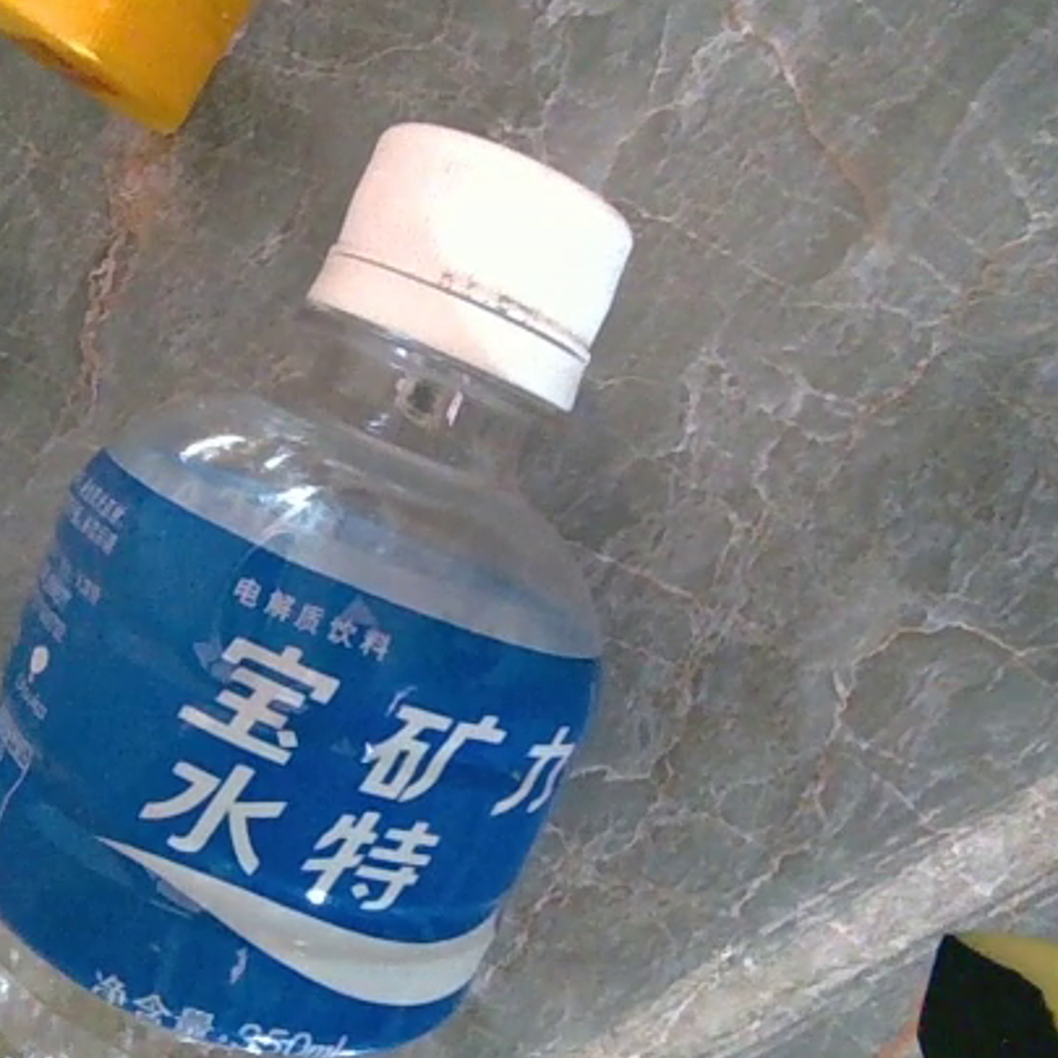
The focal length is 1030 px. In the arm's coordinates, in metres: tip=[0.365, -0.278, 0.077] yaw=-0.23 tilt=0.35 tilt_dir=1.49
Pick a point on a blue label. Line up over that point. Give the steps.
Blue label: at (280, 764)
Where the gripper would land: (419, 962)
Error right in the picture ≈ -0.011 m
Error up in the picture ≈ 0.021 m
Picture right, in the arm's axes = (cos(yaw), sin(yaw)) = (cos(-0.23), sin(-0.23)) = (0.974, -0.228)
Picture up, in the arm's axes = (-sin(yaw), cos(yaw)) = (0.228, 0.974)
Move = error right × picture right + error up × picture up = -0.011 × (0.974, -0.228) + 0.021 × (0.228, 0.974) = (-0.006, 0.023) m
Goal = tip + move = (0.365, -0.278) + (-0.006, 0.023) = (0.359, -0.255) m
Distance to move = √((-0.006)² + 0.023²) = 0.024 m
Already lined up (within 0.02 m)? 0.024 ≥ 0.02, so no
